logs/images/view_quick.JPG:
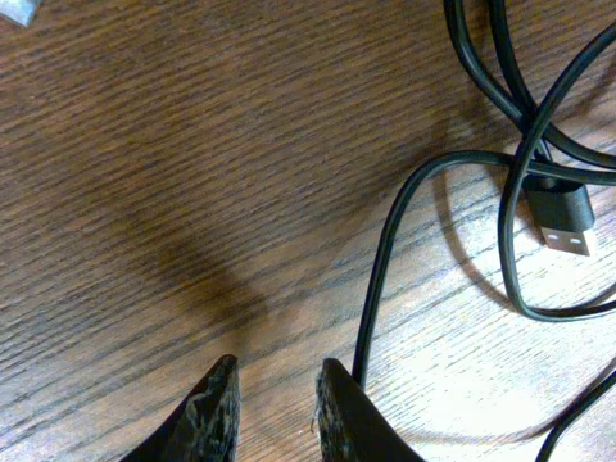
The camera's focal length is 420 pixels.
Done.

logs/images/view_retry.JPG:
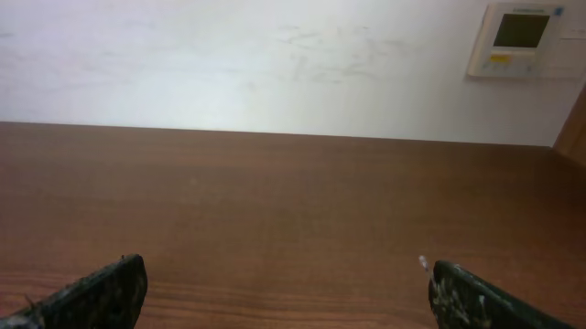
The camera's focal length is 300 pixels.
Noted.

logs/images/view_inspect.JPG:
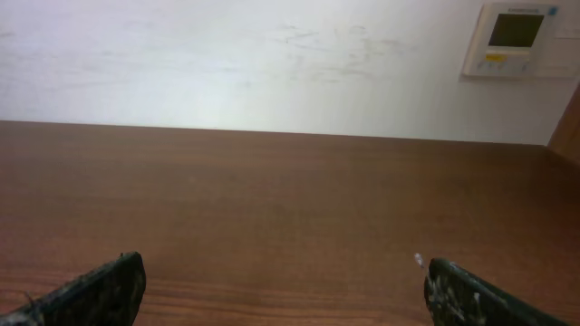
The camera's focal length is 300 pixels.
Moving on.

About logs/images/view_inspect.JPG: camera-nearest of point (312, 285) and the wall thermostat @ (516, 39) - Point (312, 285).
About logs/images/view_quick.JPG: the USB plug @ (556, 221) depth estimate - 12cm.
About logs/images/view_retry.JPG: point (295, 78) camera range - 58cm.
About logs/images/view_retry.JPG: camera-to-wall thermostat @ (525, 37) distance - 55cm.
